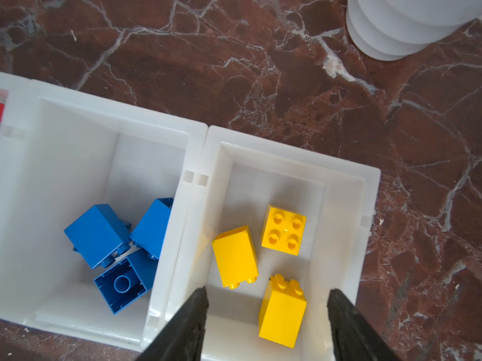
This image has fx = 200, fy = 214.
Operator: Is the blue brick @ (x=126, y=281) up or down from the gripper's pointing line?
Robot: Down.
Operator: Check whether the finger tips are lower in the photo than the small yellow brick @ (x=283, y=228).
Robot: Yes.
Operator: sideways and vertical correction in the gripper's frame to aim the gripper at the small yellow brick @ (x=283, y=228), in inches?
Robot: Right by 0.7 inches, down by 0.9 inches.
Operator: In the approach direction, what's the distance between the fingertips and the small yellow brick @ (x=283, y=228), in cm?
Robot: 7.6 centimeters.
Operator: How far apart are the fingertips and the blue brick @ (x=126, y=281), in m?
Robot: 0.139 meters.
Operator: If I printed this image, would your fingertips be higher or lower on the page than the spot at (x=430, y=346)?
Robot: Higher.
